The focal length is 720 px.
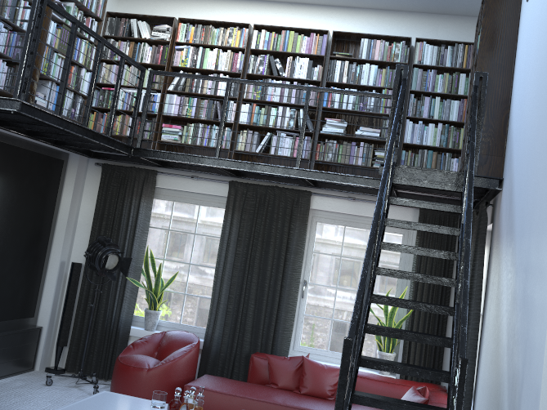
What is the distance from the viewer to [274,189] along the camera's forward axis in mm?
7971

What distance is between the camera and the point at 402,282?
7845 millimetres

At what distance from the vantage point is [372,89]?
25.6 feet

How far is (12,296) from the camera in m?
7.62

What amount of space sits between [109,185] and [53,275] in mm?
1177

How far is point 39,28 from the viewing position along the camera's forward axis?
5.41 metres

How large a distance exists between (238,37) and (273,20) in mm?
520

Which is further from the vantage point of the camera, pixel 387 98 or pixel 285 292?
pixel 285 292

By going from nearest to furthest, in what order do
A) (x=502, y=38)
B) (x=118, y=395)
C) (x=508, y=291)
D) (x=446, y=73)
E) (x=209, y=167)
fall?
(x=508, y=291), (x=502, y=38), (x=118, y=395), (x=446, y=73), (x=209, y=167)

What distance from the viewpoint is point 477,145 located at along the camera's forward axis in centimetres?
567

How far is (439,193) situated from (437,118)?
1.10m

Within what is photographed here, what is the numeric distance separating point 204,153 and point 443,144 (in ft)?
8.77

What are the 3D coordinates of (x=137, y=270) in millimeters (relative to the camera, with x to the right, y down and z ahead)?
(-1523, 732, 8226)

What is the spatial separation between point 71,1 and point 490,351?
5.10 m

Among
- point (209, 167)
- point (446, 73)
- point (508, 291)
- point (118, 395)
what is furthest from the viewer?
point (209, 167)

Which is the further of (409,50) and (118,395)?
(409,50)

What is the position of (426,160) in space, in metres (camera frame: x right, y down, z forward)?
(1.59, -0.46, 7.50)

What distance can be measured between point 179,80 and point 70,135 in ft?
5.31

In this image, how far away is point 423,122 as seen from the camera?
772 centimetres

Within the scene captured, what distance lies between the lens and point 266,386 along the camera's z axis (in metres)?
7.29

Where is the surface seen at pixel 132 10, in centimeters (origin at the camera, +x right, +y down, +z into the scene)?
(-171, -236, 861)

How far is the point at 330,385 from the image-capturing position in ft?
23.7
